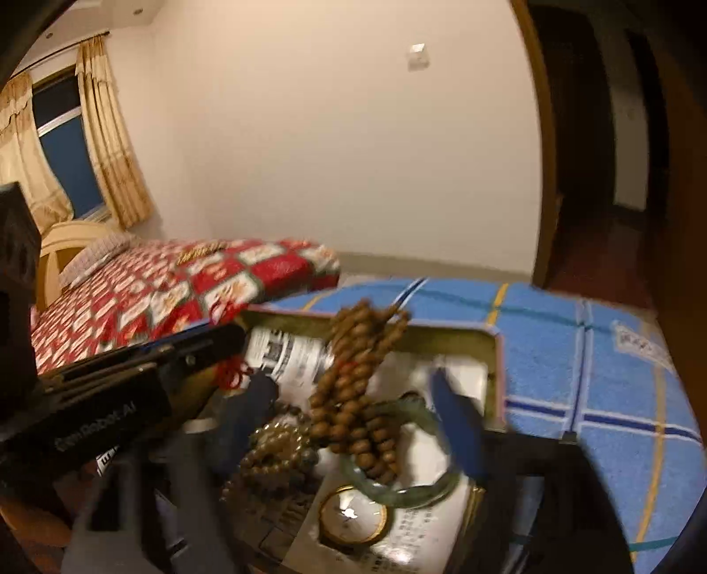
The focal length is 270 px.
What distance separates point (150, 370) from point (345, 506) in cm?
10.9

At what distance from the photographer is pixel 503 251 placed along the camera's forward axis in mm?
1037

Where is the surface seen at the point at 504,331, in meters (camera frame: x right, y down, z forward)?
(0.117, 0.022, 0.174)

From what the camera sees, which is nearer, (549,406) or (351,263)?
(549,406)

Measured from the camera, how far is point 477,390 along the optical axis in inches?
5.74

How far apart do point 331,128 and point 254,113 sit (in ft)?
1.670

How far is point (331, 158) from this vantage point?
3.849 feet

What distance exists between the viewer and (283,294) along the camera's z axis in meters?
0.404

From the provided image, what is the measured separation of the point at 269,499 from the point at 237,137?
5.710 feet

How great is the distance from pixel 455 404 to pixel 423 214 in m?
1.174

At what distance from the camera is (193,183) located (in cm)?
178.0

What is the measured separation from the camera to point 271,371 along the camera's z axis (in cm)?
20.1

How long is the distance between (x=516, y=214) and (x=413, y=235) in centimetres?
49.5

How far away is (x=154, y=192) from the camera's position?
5.428 feet

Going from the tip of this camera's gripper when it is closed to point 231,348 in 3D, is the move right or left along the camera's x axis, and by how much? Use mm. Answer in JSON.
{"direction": "left", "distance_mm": 55}

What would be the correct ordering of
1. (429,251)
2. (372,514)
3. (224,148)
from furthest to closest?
1. (224,148)
2. (429,251)
3. (372,514)

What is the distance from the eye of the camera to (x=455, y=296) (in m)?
0.217

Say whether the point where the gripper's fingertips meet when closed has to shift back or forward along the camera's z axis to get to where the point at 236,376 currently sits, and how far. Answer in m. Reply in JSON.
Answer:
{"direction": "forward", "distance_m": 0.070}

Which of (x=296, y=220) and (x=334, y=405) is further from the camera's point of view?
(x=296, y=220)

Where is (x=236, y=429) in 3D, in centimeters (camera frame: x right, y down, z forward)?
(-3.5, 4.1, 7.5)

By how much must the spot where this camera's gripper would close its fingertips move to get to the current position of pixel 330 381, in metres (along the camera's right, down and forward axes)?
(-0.009, 0.004, 0.004)

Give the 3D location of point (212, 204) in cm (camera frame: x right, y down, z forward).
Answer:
(-102.0, -74.8, 181.2)

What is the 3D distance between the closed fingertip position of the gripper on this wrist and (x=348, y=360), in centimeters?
1.0

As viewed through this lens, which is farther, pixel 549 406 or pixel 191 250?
pixel 191 250

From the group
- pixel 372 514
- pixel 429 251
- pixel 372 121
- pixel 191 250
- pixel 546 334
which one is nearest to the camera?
pixel 372 514

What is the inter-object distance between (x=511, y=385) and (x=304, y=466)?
0.449ft

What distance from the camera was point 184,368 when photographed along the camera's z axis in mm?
92
